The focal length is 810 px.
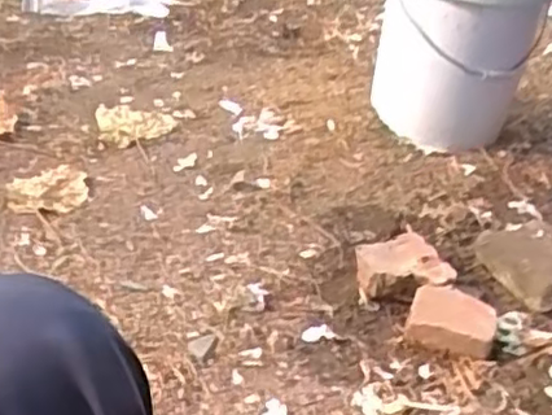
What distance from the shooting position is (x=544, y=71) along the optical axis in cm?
210.0

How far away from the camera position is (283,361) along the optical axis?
1088 mm

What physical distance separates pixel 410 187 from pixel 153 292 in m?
0.57

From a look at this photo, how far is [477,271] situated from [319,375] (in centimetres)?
38.3

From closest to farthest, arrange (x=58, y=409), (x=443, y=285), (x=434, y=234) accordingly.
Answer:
(x=58, y=409), (x=443, y=285), (x=434, y=234)

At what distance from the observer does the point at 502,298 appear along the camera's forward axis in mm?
1272

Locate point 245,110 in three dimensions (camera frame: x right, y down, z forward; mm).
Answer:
(-66, -208, 1741)

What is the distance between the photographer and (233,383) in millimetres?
1045

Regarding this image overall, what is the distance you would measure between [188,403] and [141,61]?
1.23 m

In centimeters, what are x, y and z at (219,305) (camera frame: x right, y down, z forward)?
(-8.1, 14.0, 115.4)

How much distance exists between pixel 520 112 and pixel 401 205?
555 millimetres

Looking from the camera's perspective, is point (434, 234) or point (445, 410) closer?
point (445, 410)

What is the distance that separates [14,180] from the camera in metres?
1.42

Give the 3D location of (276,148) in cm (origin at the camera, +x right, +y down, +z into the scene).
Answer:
(0.1, -11.5, 157.5)

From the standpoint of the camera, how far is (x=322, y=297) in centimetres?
121.7

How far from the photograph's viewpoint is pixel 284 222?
1.37 m

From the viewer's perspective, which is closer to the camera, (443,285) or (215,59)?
(443,285)

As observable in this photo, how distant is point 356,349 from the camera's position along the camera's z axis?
1134 millimetres

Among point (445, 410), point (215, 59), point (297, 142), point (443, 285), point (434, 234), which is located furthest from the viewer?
point (215, 59)

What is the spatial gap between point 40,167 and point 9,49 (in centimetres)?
65.1

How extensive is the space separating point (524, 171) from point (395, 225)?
0.37 metres

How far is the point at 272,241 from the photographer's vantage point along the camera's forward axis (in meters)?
1.32
